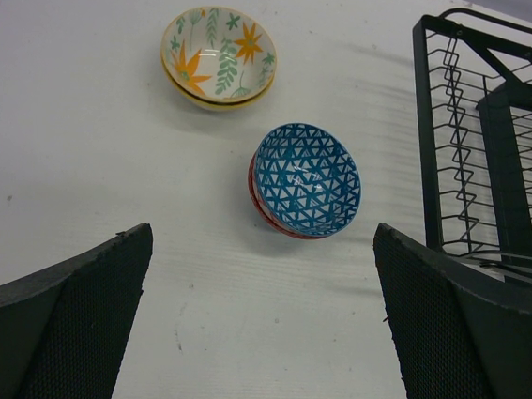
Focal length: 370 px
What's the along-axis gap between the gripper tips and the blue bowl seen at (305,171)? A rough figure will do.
About 21 cm.
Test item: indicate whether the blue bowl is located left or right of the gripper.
Pretty sure it's right.
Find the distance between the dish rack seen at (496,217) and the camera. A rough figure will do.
Estimated at 48 cm.
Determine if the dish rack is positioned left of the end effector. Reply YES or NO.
NO
